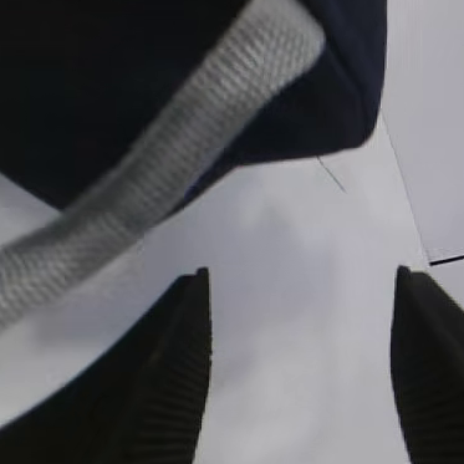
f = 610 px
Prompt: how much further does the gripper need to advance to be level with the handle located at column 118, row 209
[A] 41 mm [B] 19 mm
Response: B

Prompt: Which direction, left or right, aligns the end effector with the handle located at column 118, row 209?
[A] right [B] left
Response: B

